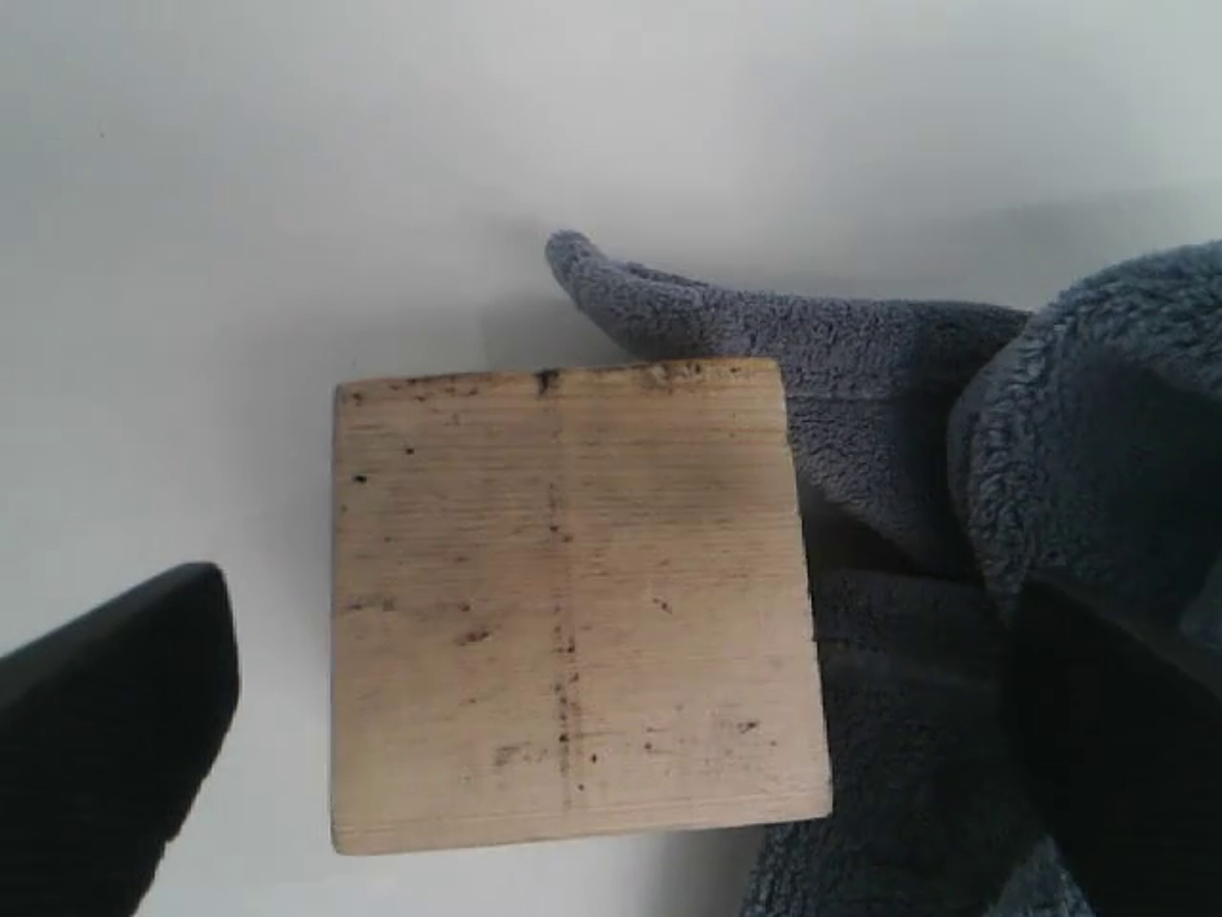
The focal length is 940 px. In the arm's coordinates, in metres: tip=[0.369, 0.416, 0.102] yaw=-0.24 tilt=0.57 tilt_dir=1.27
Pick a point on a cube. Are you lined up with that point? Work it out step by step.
Cube: pixel (571, 602)
Spot straight below the gripper: (606, 671)
Gap right in the picture ~ -0.006 m
Gap up in the picture ~ 0.011 m
Picture right, in the arm's axes = (cos(yaw), sin(yaw)) = (cos(-0.24), sin(-0.24)) = (0.971, -0.238)
Picture up, in the arm's axes = (-sin(yaw), cos(yaw)) = (0.238, 0.971)
Move = gap right * picture right + gap up * picture up = -0.006 * (0.971, -0.238) + 0.011 * (0.238, 0.971) = (-0.003, 0.012) m
Goal = tip + move = (0.369, 0.416) + (-0.003, 0.012) = (0.366, 0.428) m
Length of the move = sqrt((-0.003)**2 + 0.012**2) = 0.012 m
Lined up (within 0.02 m)? 0.012 < 0.02, so yes
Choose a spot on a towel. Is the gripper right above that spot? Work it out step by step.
Towel: pixel (919, 438)
Spot straight below the gripper: (606, 671)
Gap right in the picture ~ 0.069 m
Gap up in the picture ~ 0.048 m
Picture right, in the arm's axes = (cos(yaw), sin(yaw)) = (cos(-0.24), sin(-0.24)) = (0.971, -0.238)
Picture up, in the arm's axes = (-sin(yaw), cos(yaw)) = (0.238, 0.971)
Move = gap right * picture right + gap up * picture up = 0.069 * (0.971, -0.238) + 0.048 * (0.238, 0.971) = (0.078, 0.030) m
Goal = tip + move = (0.369, 0.416) + (0.078, 0.030) = (0.447, 0.446) m
Length of the move = sqrt(0.078**2 + 0.030**2) = 0.084 m
Lined up (within 0.02 m)? 0.084 >= 0.02, so no
